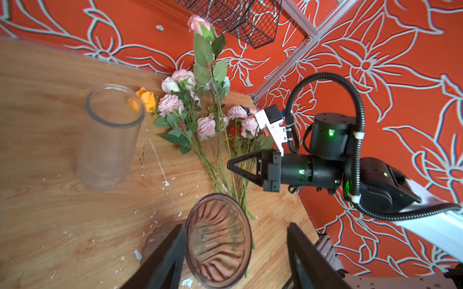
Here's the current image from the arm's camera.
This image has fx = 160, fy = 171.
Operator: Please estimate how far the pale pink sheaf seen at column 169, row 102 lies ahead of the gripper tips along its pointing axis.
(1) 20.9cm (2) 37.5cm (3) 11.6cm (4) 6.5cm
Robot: 2
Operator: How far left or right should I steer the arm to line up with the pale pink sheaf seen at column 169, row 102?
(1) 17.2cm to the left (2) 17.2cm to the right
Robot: 1
